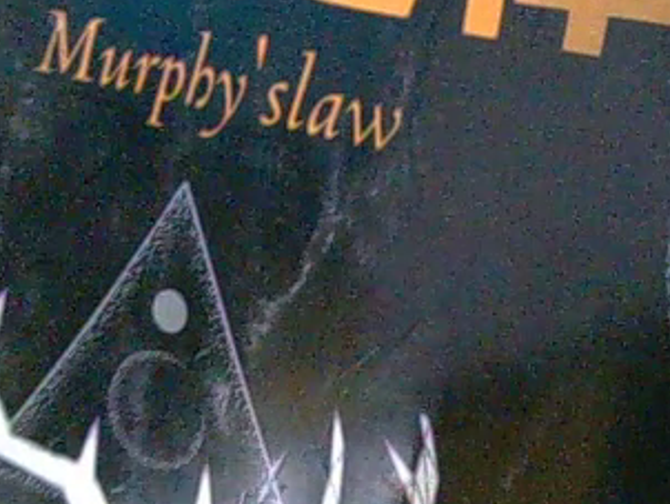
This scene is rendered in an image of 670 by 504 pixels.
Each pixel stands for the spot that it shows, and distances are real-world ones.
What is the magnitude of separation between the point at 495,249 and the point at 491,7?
0.025 meters

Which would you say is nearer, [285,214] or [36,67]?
[285,214]

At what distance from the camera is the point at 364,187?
9.9cm

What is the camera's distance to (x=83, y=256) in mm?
127

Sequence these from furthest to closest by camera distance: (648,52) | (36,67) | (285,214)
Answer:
(36,67) → (285,214) → (648,52)

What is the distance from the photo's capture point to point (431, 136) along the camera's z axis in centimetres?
9.4

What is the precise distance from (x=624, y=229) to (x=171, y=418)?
0.068 meters

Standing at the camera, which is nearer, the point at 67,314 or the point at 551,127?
the point at 551,127

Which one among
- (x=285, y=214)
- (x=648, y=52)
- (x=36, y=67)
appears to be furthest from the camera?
(x=36, y=67)

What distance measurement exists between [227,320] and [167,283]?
0.036ft

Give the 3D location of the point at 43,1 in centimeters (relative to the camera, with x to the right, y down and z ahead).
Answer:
(-4.0, -3.5, 12.6)

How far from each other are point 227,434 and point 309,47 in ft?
0.164

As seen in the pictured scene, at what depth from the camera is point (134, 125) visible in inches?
4.68

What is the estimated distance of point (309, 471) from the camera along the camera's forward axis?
10.7 cm

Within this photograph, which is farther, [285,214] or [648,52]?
[285,214]

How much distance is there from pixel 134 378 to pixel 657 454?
0.072m

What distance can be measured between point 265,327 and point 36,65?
52mm

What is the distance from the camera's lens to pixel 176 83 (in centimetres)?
11.4

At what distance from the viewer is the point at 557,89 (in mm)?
85

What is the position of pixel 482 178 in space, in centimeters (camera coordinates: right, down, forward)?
(1.6, -0.8, 9.1)

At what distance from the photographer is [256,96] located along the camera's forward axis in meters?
0.107

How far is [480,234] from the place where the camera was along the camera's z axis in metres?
0.091

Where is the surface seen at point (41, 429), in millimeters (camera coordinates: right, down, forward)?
(-43, 27, 135)
